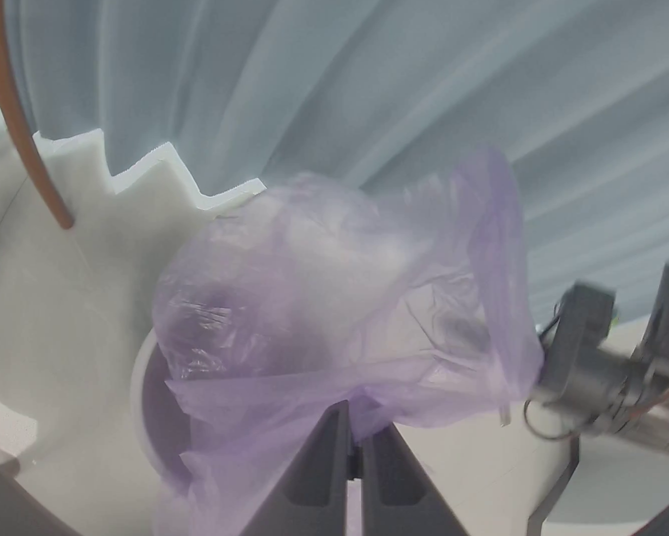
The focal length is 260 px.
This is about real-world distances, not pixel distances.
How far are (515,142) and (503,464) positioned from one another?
113.5cm

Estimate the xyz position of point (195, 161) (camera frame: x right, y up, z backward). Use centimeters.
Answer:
(-24.8, 18.7, -40.9)

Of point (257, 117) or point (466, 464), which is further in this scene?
point (466, 464)

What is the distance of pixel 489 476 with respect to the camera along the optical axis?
68.4 cm

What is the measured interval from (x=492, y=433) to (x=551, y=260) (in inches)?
26.25

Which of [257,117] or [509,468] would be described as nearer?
[257,117]

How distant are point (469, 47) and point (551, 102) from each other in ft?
0.564

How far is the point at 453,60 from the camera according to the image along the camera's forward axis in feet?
0.758

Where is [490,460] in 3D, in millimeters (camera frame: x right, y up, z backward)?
(568, -711, -715)

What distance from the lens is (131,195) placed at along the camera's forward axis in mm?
410

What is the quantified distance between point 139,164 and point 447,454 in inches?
42.05

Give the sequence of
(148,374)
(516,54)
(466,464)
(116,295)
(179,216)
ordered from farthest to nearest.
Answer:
(466,464) > (179,216) > (116,295) > (516,54) > (148,374)

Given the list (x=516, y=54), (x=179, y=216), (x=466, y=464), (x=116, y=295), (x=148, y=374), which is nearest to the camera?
(x=148, y=374)

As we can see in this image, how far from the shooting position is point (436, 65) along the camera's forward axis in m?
0.246

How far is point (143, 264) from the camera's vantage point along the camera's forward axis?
392mm

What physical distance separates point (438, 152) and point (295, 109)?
0.837ft

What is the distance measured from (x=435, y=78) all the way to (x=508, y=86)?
0.501 ft

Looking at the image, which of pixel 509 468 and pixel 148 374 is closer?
pixel 148 374

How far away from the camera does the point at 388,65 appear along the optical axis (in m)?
0.276

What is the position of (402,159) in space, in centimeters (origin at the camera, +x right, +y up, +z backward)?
(12.7, 20.6, -45.8)

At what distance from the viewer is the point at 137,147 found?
391 millimetres

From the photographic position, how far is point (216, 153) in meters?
0.386

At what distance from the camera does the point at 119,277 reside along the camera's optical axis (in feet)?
1.190
